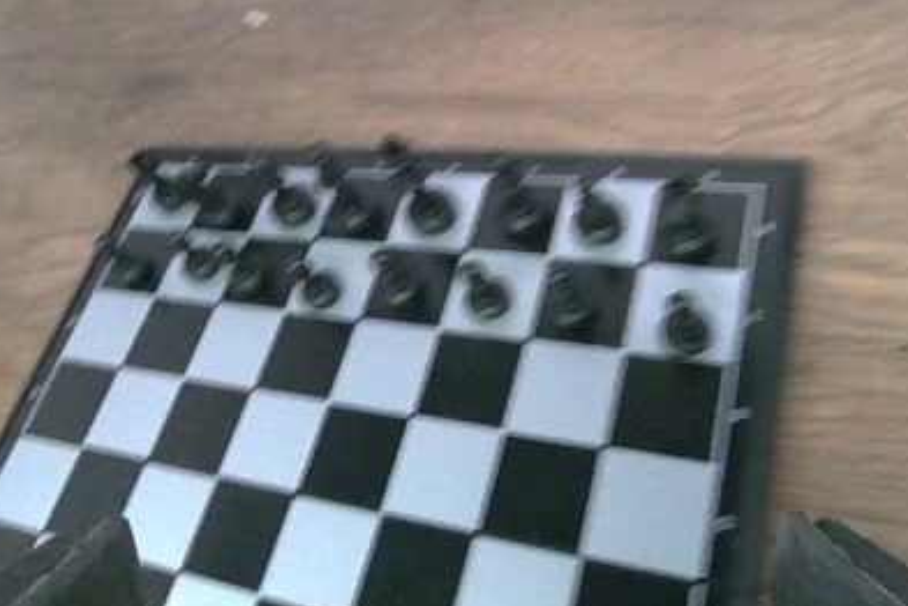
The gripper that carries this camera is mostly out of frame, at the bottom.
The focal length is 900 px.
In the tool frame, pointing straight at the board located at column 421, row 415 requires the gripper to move down.
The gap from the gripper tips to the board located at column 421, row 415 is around 20 cm.
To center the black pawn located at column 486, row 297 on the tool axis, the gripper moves 1 cm right and 7 cm down.
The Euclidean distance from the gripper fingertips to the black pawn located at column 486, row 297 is 21 cm.
